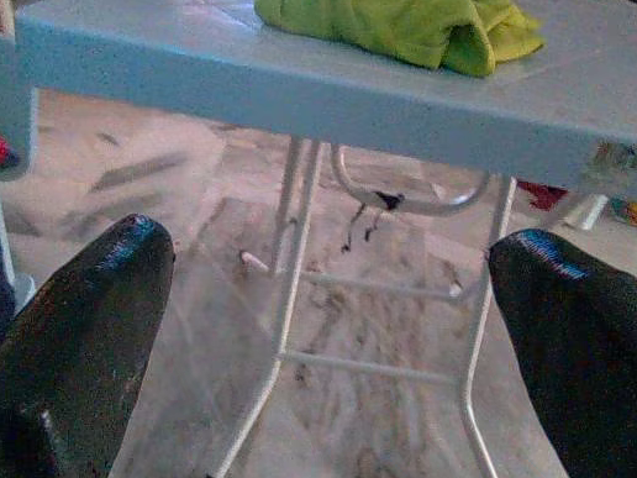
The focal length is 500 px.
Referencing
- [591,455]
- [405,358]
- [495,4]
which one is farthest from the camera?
[405,358]

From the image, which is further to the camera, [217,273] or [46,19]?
[217,273]

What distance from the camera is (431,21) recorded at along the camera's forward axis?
0.31m

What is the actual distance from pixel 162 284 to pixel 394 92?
220 mm

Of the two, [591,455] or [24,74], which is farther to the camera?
[24,74]

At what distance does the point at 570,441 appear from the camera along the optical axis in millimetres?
79

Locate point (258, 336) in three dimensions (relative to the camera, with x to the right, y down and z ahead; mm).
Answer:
(-129, 210, 1082)

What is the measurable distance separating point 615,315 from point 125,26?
309 millimetres

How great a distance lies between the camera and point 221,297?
1.15m

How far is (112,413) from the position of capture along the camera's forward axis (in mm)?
74

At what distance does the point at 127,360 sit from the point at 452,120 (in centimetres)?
25.2

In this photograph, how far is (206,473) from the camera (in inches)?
32.53

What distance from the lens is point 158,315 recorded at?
3.80 inches

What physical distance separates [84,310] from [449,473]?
3.207 ft

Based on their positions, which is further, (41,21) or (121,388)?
(41,21)

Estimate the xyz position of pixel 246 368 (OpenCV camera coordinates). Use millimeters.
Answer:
(-146, 261, 1014)

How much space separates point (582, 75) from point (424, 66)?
15.2 centimetres

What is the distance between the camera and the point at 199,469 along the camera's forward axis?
2.775 ft

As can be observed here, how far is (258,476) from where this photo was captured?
85.6 centimetres

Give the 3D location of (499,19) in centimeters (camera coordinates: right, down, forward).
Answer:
(14.0, -17.0, 38.8)

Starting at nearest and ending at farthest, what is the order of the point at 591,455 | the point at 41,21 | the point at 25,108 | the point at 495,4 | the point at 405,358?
the point at 591,455 < the point at 41,21 < the point at 495,4 < the point at 25,108 < the point at 405,358

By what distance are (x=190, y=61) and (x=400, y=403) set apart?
879 millimetres

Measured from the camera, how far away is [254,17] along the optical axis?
1.203 feet
